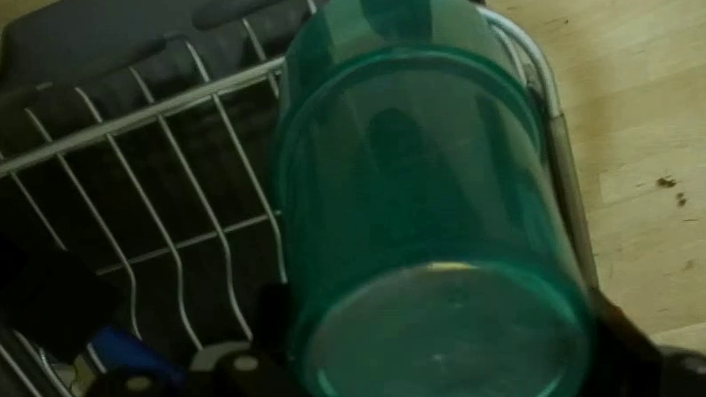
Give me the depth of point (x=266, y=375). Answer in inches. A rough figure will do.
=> 4
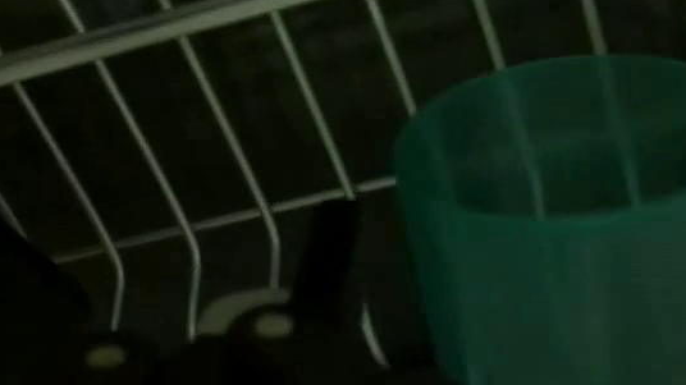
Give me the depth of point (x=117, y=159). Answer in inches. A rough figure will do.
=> 13
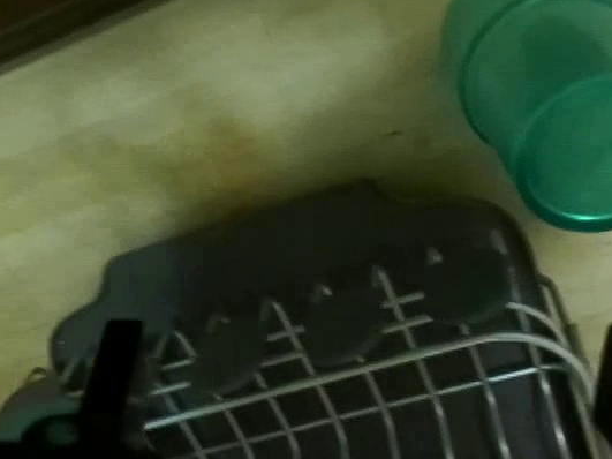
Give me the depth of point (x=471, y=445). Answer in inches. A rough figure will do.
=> 20
